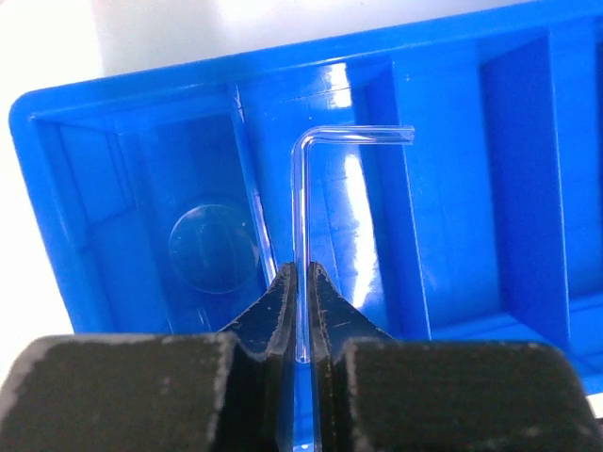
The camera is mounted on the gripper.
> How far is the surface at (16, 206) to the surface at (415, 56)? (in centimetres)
Close to 26.1 cm.
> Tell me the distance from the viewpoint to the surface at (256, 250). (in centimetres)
24.8 cm or so.
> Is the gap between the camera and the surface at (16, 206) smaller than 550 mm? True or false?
True.
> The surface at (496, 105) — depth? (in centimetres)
Looks like 23.5 cm.
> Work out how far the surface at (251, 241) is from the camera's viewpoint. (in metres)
It's 0.247 m away.
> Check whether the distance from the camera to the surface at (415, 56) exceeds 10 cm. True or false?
True.
